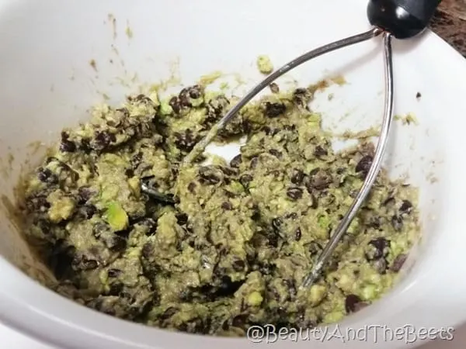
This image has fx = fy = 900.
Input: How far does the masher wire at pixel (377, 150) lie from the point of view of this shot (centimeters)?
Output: 38.4cm
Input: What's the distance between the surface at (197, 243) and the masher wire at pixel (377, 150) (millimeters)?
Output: 86mm
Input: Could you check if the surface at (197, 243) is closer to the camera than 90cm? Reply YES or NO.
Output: YES
